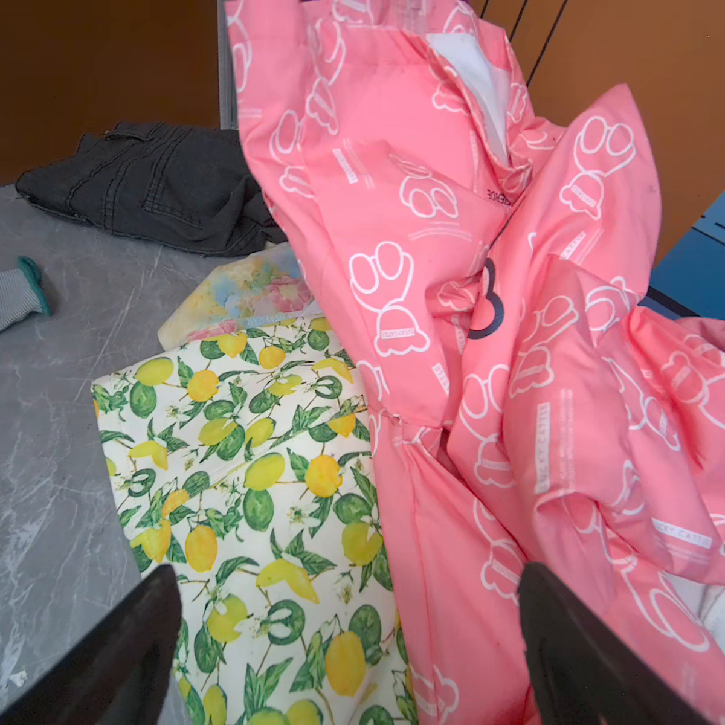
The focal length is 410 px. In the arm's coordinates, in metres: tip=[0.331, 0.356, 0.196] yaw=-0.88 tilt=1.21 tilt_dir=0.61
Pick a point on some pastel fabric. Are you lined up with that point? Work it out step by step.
Pastel fabric: at (589, 436)
Spot straight below the gripper: (289, 666)
Error right in the image ≈ 0.111 m
Error up in the image ≈ 0.063 m
Image right, in the arm's axes = (cos(yaw), sin(yaw)) = (cos(-0.88), sin(-0.88)) = (0.637, -0.771)
Image up, in the arm's axes = (-sin(yaw), cos(yaw)) = (0.771, 0.637)
Move = error right * image right + error up * image up = 0.111 * (0.637, -0.771) + 0.063 * (0.771, 0.637) = (0.119, -0.045) m
New position = tip + move = (0.331, 0.356) + (0.119, -0.045) = (0.450, 0.311) m
Length of the move = sqrt(0.119^2 + (-0.045)^2) = 0.127 m
Lined up (within 0.02 m)? 0.127 >= 0.02, so no
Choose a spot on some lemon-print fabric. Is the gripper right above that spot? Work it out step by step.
Lemon-print fabric: at (235, 439)
Spot straight below the gripper: (289, 666)
Error right in the image ≈ -0.044 m
Error up in the image ≈ 0.110 m
Image right, in the arm's axes = (cos(yaw), sin(yaw)) = (cos(-0.88), sin(-0.88)) = (0.637, -0.771)
Image up, in the arm's axes = (-sin(yaw), cos(yaw)) = (0.771, 0.637)
Move = error right * image right + error up * image up = -0.044 * (0.637, -0.771) + 0.110 * (0.771, 0.637) = (0.057, 0.104) m
New position = tip + move = (0.331, 0.356) + (0.057, 0.104) = (0.388, 0.460) m
Length of the move = sqrt(0.057^2 + 0.104^2) = 0.119 m
Lined up (within 0.02 m)? 0.119 >= 0.02, so no
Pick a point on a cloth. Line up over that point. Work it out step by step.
Cloth: at (159, 182)
Spot straight below the gripper: (289, 666)
Error right in the image ≈ -0.163 m
Error up in the image ≈ 0.365 m
Image right, in the arm's axes = (cos(yaw), sin(yaw)) = (cos(-0.88), sin(-0.88)) = (0.637, -0.771)
Image up, in the arm's axes = (-sin(yaw), cos(yaw)) = (0.771, 0.637)
Move = error right * image right + error up * image up = -0.163 * (0.637, -0.771) + 0.365 * (0.771, 0.637) = (0.178, 0.358) m
New position = tip + move = (0.331, 0.356) + (0.178, 0.358) = (0.509, 0.714) m
Length of the move = sqrt(0.178^2 + 0.358^2) = 0.400 m
Already lined up (within 0.02 m)? 0.400 >= 0.02, so no
